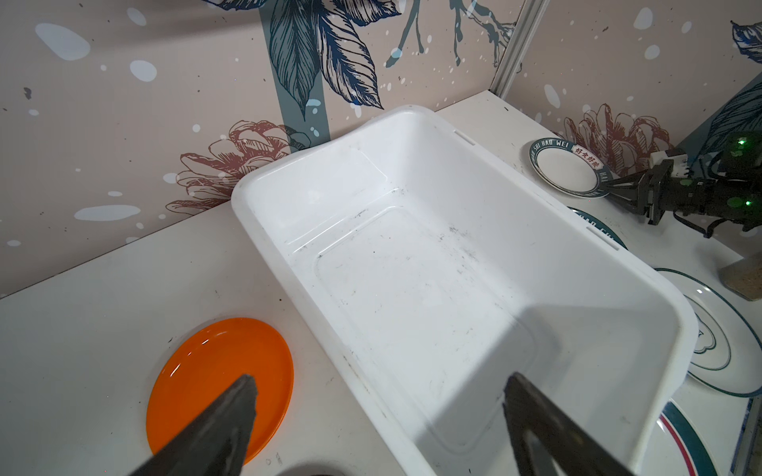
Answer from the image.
### Give me the side offset to the orange plate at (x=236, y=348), measured from the fingertips.
Roughly 6.9 inches left for the orange plate.

### Could you work out how far sideways the hand has to go to line up with the white plastic bin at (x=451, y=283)?
Approximately 4.6 inches right.

### How much more must the gripper move forward for its fingers to be level with the orange plate?
The orange plate: 7.1 inches.

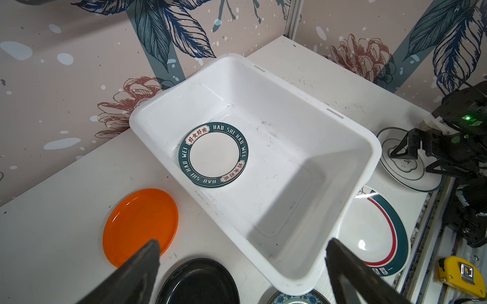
### Give me the side offset to the white plastic bin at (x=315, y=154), measured from the fingertips.
Roughly 7.7 inches right for the white plastic bin.

### Could you work out how far sideways the hand has to go to line up with the black plate at (x=200, y=283)?
Approximately 3.0 inches left.

### How much more must the gripper move forward for its fingers to be level with the white plastic bin?
The white plastic bin: 13.0 inches.

